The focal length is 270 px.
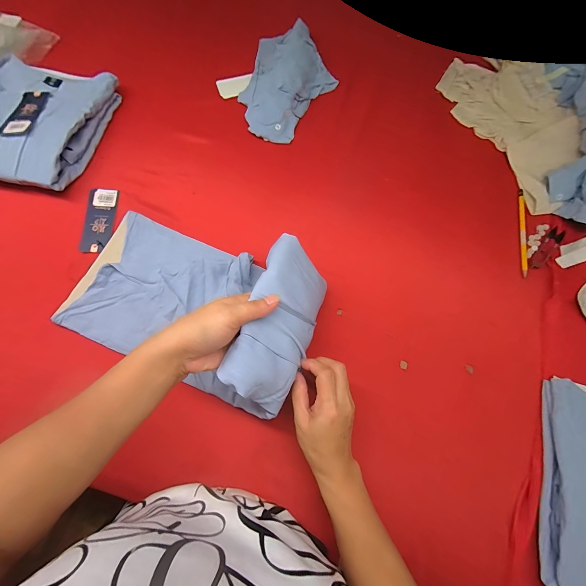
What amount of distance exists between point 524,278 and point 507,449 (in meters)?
0.270

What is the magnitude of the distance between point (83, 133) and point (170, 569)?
2.058ft

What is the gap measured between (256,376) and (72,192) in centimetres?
47.7

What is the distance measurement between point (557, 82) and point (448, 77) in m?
0.196

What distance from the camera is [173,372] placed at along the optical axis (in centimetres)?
26.1

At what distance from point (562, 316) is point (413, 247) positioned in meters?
0.249

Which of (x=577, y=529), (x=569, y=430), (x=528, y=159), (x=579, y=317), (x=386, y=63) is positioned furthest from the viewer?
(x=386, y=63)

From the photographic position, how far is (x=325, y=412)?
29.2 centimetres

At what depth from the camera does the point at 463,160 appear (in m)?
0.542

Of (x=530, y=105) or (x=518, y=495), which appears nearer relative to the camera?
(x=518, y=495)

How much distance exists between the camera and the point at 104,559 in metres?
0.171

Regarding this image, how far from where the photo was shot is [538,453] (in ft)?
1.263

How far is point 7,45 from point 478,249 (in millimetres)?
1042

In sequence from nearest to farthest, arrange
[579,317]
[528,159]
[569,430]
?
[569,430]
[579,317]
[528,159]

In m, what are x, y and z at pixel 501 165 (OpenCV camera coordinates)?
(0.405, -0.249, 0.542)

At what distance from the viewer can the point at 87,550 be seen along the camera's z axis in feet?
0.573

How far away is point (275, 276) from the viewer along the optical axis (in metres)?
0.314

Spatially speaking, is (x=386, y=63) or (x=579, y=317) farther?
(x=386, y=63)

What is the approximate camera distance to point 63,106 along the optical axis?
1.606ft

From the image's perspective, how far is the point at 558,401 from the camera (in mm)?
393

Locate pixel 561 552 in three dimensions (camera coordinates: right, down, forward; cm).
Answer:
(31.2, 30.2, 33.0)

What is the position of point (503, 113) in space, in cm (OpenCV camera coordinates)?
(43.3, -37.2, 57.3)
